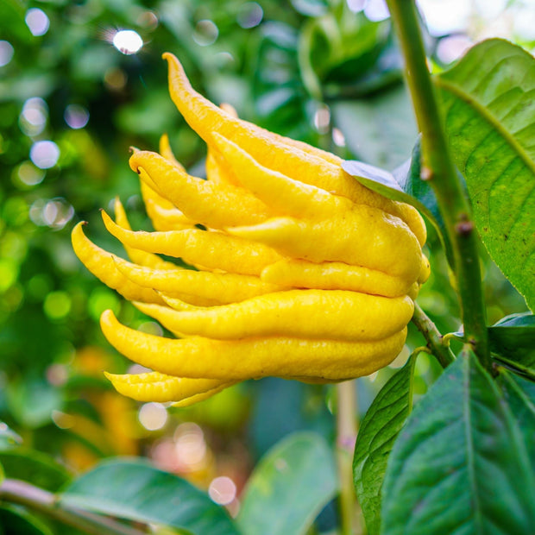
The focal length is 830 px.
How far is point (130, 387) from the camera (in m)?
0.344
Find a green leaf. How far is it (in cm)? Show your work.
Location: (380, 440)
Edge pixels: (368, 531), (413, 355)
Span in the image = sqrt((413 - 368)^2 + (531 - 355)^2) = 182 px
True span ≈ 8.1 cm
Depth = focal length * true span / span in the image = 830 * 8.1 / 182 = 36.9 cm
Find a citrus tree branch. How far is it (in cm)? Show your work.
Location: (432, 336)
Edge pixels: (414, 303), (449, 364)
Span in the image = sqrt((449 - 414)^2 + (364 - 303)^2) = 70 px
True span ≈ 3.1 cm
Depth = focal length * true span / span in the image = 830 * 3.1 / 70 = 36.8 cm
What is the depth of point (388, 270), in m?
0.348
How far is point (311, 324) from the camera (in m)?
0.331
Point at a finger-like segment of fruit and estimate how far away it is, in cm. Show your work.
Location: (253, 355)
Edge pixels: (105, 336), (390, 360)
Span in the image = sqrt((390 - 105)^2 + (360 - 336)^2) = 286 px
True span ≈ 11.6 cm
Depth = focal length * true span / span in the image = 830 * 11.6 / 286 = 33.7 cm
